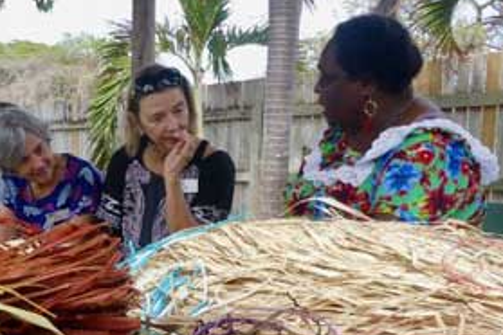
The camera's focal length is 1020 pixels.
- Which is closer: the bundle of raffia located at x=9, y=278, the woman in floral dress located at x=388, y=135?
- the bundle of raffia
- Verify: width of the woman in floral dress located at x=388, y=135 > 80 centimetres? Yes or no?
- no
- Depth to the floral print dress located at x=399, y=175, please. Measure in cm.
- about 263.5 centimetres
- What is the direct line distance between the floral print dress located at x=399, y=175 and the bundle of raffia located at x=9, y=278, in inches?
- about 54.7 inches
